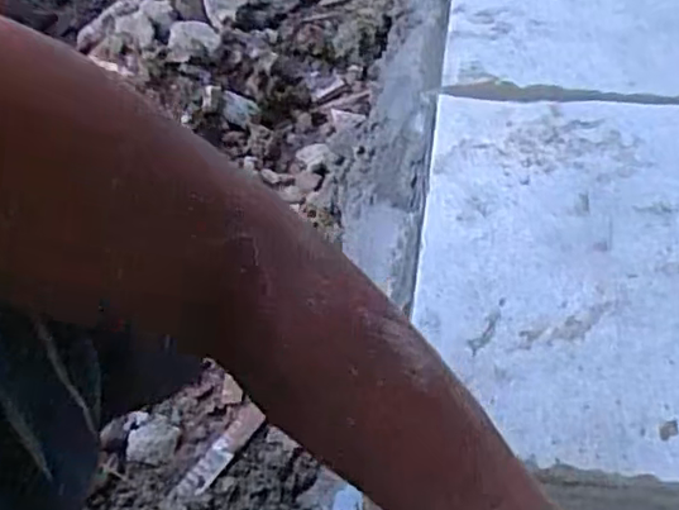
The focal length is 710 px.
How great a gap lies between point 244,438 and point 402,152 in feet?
1.00

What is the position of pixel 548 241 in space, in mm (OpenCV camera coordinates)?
(184, -13, 612)

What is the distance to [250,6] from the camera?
36.19 inches

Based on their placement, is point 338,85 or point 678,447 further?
point 338,85

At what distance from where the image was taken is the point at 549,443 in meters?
0.51

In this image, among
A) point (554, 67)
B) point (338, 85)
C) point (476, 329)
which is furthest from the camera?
point (338, 85)

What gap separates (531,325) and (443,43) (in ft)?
1.27

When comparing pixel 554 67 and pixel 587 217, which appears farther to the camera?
pixel 554 67

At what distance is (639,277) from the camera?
58.3cm

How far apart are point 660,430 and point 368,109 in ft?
1.52

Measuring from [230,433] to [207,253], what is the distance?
358 millimetres

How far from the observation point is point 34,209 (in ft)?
1.01

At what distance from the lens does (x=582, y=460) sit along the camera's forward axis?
0.50 m

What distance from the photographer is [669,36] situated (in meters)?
0.76

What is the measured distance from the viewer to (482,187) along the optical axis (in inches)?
25.79

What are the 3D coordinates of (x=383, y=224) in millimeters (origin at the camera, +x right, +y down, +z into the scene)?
(43, -29, 661)

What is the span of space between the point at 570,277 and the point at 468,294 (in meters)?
0.09

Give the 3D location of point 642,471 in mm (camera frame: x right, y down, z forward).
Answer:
(211, 148, 492)

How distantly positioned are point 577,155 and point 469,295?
0.20 metres

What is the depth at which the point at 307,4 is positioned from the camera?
967 mm

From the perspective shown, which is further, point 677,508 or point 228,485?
point 228,485

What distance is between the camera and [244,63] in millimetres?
839

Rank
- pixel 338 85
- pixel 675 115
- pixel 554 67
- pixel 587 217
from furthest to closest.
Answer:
1. pixel 338 85
2. pixel 554 67
3. pixel 675 115
4. pixel 587 217
